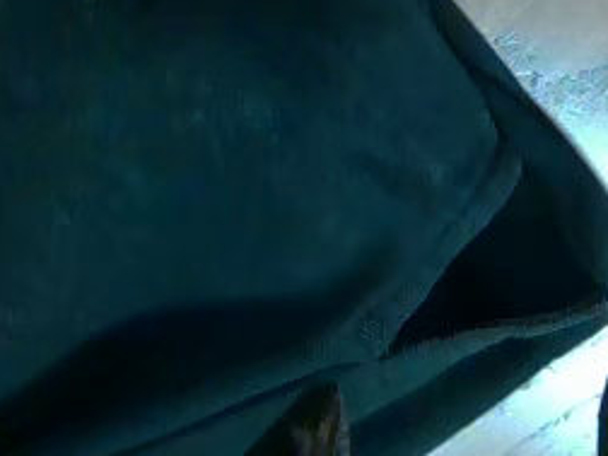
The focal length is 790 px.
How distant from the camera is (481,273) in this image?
0.588 ft

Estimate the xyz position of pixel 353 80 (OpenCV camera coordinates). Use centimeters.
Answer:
(1.0, -3.0, 15.7)

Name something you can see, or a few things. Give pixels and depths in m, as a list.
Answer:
- shirt [66,158]: 0.167 m

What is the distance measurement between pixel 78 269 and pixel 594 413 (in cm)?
13.1

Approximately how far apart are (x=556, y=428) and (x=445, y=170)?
8.3 cm

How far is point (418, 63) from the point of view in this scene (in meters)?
0.155

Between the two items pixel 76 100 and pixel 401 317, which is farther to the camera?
pixel 401 317

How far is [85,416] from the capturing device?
19.6 cm

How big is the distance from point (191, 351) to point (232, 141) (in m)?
0.053

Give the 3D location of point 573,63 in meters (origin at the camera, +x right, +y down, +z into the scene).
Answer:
(0.056, -0.034, 0.154)

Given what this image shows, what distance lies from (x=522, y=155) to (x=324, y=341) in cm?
6.2

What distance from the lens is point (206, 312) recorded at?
18.5 cm

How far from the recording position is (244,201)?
17.1 centimetres

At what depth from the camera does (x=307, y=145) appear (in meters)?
0.165

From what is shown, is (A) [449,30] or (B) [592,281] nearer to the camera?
(A) [449,30]

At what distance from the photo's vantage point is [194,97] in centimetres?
16.1

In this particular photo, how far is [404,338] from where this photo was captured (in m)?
0.187
